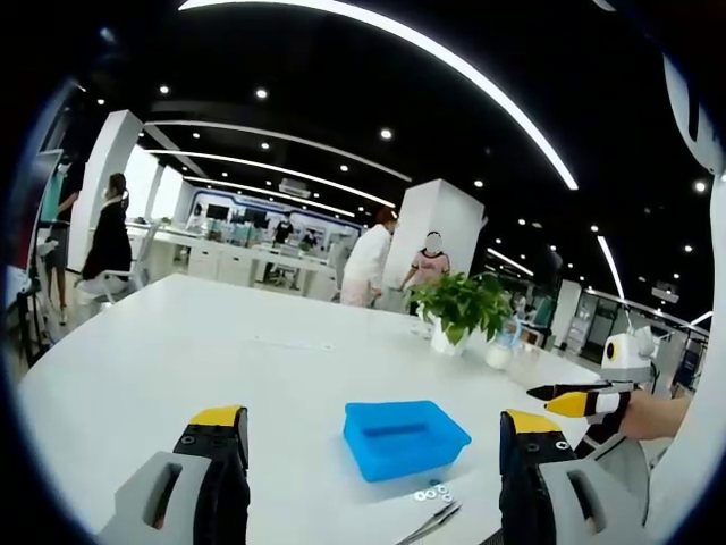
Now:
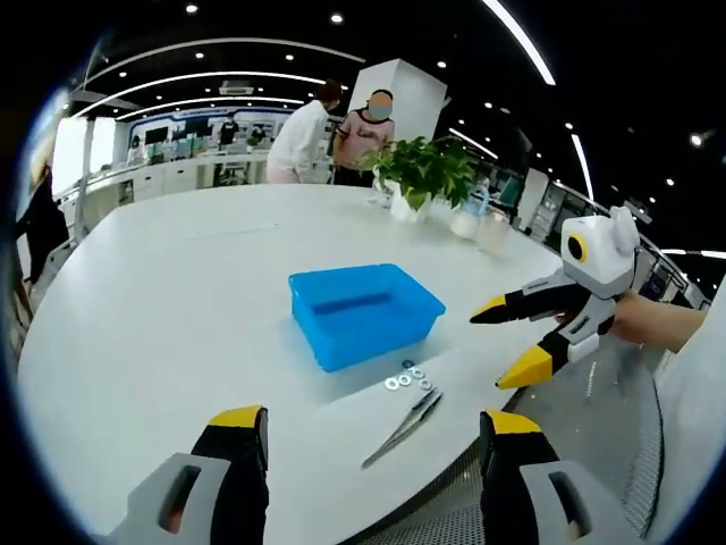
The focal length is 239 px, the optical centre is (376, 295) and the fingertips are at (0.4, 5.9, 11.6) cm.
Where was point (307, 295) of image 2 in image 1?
[360, 421]
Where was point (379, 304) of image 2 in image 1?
[417, 433]
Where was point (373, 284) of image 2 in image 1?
[414, 417]
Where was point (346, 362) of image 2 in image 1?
[385, 476]
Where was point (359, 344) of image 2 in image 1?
[398, 464]
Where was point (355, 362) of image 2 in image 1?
[392, 477]
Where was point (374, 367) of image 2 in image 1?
[407, 482]
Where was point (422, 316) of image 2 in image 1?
[451, 445]
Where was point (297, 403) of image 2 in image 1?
[340, 501]
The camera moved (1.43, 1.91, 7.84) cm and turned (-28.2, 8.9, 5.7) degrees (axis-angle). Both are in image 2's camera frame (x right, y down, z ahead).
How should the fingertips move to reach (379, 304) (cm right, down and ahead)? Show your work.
In image 1: (417, 433)
Lens distortion: too large to triangulate
Depth by eye ≈ 36.3 cm
Right of the camera = (x - centre x) · depth / focal length = (379 - 376) · 36.3 / 239 = 0.5 cm
Down from the camera = (y - centre y) · depth / focal length = (304 - 295) · 36.3 / 239 = 1.4 cm
Offset = (right, down, depth) - fingertips = (0.5, 1.4, 36.3) - (0.4, 5.9, 11.6) = (0.1, -4.5, 24.7) cm
Between the fingers? no
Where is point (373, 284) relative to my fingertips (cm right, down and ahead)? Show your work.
In image 1: (414, 417)
Lens distortion: small
Corrected for the turn = (414, 417) rotated by (28.2, -8.9, -5.7) degrees = (379, 287)
Disparity in x = 379 - 373 = 6 px, too small to triangulate
Depth by eye ≈ 36.1 cm
Right of the camera = (x - centre x) · depth / focal length = (373 - 376) · 36.1 / 239 = -0.5 cm
Down from the camera = (y - centre y) · depth / focal length = (284 - 295) · 36.1 / 239 = -1.7 cm
Offset = (right, down, depth) - fingertips = (-0.5, -1.7, 36.1) - (0.4, 5.9, 11.6) = (-0.9, -7.6, 24.5) cm
Between the fingers? no
